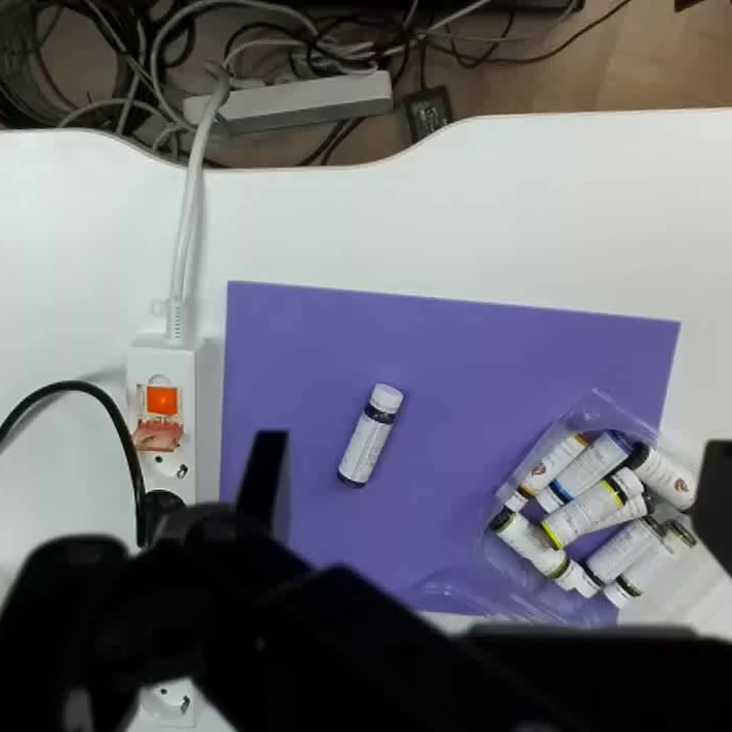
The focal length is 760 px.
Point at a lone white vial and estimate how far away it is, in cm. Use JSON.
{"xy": [367, 436], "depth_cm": 54.8}
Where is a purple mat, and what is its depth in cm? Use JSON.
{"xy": [310, 331], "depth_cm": 54.9}
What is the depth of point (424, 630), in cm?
8.7
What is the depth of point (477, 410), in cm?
56.3
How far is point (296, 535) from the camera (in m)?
0.598
